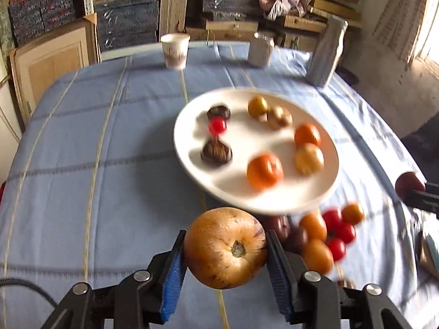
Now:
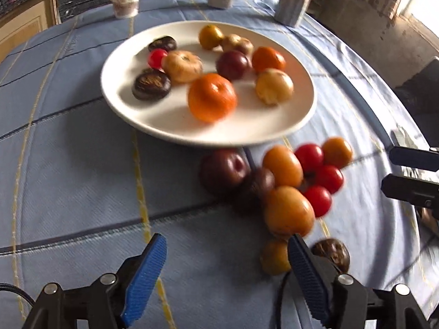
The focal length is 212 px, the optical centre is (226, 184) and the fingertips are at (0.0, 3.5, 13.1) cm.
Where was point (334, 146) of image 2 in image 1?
[351, 211]
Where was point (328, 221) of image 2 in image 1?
[343, 265]
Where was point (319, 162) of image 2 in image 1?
[339, 222]
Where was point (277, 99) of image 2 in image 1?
[312, 171]
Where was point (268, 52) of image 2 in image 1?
[306, 129]
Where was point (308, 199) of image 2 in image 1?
[330, 249]
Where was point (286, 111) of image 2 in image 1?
[318, 180]
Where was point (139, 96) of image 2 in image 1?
[206, 161]
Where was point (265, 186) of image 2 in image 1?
[302, 241]
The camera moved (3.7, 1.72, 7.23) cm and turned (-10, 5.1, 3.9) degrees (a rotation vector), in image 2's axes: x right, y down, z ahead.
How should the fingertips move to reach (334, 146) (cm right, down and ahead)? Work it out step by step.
Same point in image 1: (351, 211)
Lens distortion: too large to triangulate
Depth ≈ 19.4 cm
Right of the camera ≈ 11.1 cm
Down from the camera ≈ -3.8 cm
From the fingertips = (right, down, depth) - fingertips = (11.1, -3.8, 19.4) - (0.0, 3.5, 13.1) = (11.1, -7.3, 6.3) cm
If I closed now, would that point be between the fingertips? no
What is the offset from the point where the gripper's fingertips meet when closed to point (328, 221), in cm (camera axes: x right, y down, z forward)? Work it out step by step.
Same point in image 1: (343, 265)
Lens distortion: too large to triangulate
Depth ≈ 19.3 cm
Right of the camera ≈ 10.3 cm
Down from the camera ≈ 3.7 cm
From the fingertips = (right, down, depth) - fingertips = (10.3, 3.7, 19.3) - (0.0, 3.5, 13.1) = (10.3, 0.2, 6.2) cm
If I closed now, would that point be between the fingertips? no
